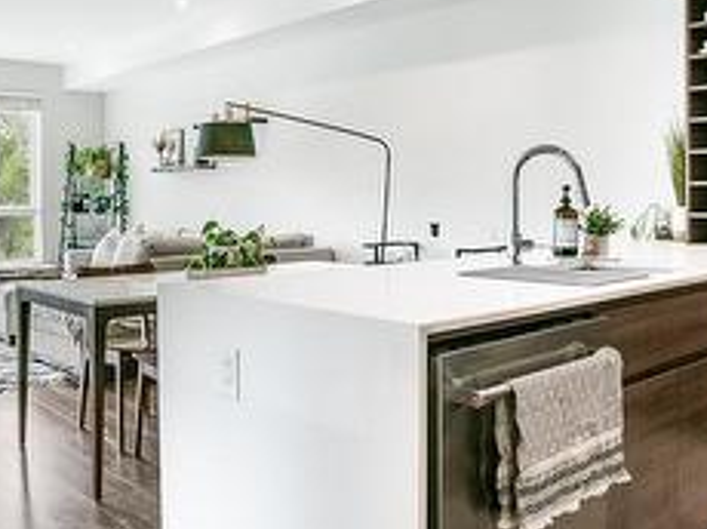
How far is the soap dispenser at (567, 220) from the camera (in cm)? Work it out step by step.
Edge pixels: (567, 184), (564, 257)
Physical span ≈ 24.5 cm
Span in the image = √((567 - 564)² + (257 - 184)²) = 73 px
Focal length ≈ 760 px
Distance = focal length × physical span / span in the image = 760 × 24.5 / 73 = 255.1 cm
